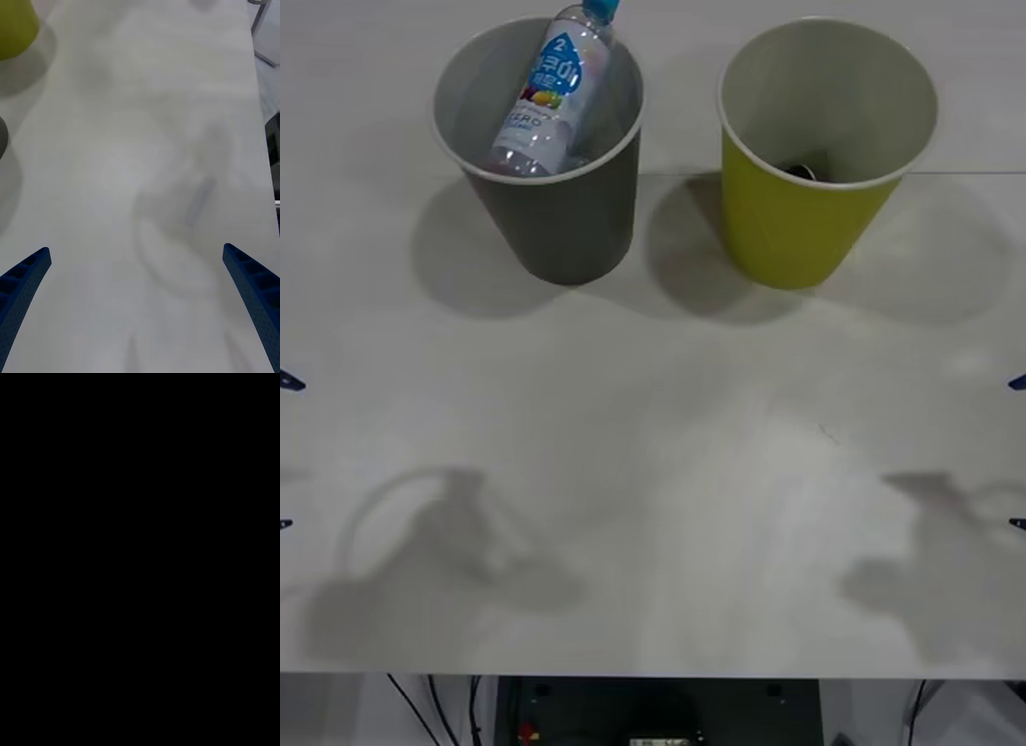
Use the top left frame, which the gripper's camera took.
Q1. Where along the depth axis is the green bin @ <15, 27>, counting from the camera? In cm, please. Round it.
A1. 42 centimetres

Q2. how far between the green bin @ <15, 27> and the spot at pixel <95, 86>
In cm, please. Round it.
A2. 19 centimetres

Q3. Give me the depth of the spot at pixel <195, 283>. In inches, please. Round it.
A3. 12 inches

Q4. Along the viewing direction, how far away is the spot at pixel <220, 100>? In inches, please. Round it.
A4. 15 inches

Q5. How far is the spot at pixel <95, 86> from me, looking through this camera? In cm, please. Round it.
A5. 42 centimetres

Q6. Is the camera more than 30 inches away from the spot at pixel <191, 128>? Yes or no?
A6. no

